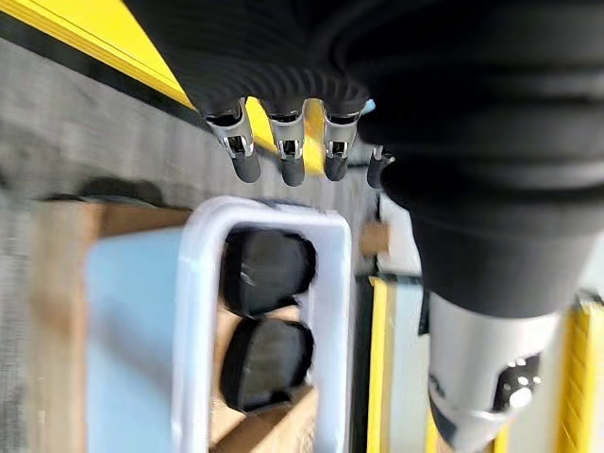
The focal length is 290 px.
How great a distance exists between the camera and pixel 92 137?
0.56 m

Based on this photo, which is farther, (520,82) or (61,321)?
(61,321)

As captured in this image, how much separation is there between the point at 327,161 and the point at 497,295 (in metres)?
0.14

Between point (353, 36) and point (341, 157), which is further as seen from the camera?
point (341, 157)

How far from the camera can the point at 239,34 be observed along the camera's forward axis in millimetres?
63

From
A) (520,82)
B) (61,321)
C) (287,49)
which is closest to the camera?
(520,82)

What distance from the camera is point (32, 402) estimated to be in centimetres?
43.4

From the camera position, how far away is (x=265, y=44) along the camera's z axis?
6.5 cm

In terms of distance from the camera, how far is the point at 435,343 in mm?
77

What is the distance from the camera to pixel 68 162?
52.5 cm

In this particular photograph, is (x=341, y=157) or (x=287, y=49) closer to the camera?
(x=287, y=49)

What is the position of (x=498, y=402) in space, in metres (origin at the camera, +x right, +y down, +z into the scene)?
(0.046, 0.039, 0.072)

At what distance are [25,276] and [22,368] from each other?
0.14 m

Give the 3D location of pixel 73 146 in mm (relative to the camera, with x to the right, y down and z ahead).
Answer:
(-422, -174, 531)

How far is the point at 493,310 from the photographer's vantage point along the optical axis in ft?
0.20

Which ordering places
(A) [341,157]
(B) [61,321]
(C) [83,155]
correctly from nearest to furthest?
(A) [341,157], (B) [61,321], (C) [83,155]

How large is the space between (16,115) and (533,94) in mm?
675

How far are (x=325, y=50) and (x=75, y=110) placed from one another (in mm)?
665

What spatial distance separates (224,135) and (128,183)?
1.912 ft

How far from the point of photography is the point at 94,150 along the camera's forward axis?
55.9 cm

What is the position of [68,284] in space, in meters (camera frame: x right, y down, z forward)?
(-0.318, 0.054, 0.392)

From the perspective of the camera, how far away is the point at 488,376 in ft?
0.23

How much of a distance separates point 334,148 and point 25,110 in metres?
0.58
